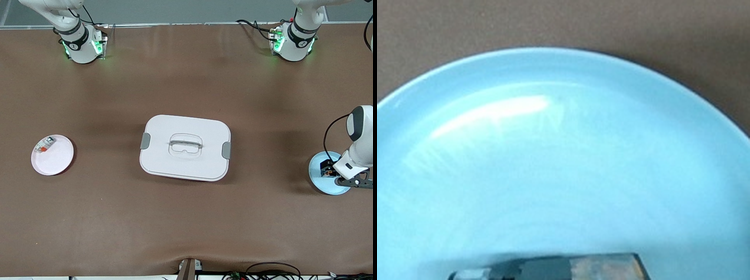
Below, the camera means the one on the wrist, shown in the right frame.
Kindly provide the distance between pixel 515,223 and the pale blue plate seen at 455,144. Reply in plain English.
The segment joining pixel 515,223 and the pale blue plate seen at 455,144 has a length of 3.5 centimetres.

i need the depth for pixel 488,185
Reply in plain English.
Pixel 488,185 lies at roughly 19.8 centimetres from the camera.

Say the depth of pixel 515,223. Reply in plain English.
The image puts pixel 515,223 at a depth of 19.9 centimetres.

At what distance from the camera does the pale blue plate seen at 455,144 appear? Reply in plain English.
Judging by eye, the pale blue plate seen at 455,144 is 19.6 centimetres from the camera.

